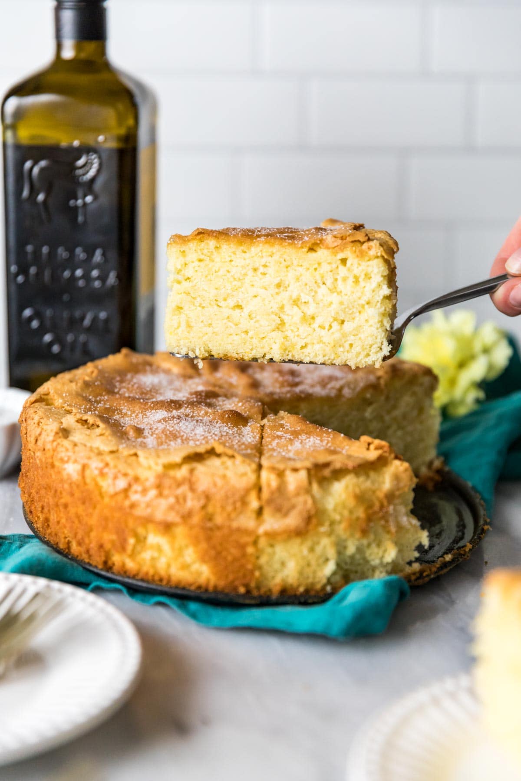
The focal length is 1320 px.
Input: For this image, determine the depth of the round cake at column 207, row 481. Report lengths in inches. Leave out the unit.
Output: 24.2
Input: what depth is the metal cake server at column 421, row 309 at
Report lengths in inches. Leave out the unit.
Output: 28.5
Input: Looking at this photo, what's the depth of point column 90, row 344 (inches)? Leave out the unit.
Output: 34.9
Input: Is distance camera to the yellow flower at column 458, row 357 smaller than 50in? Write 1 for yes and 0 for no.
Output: 1
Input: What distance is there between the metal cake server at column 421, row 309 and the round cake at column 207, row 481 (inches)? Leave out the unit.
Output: 7.1
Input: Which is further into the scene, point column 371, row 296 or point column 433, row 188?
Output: point column 433, row 188
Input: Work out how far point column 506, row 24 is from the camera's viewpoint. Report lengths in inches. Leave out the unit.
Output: 42.7
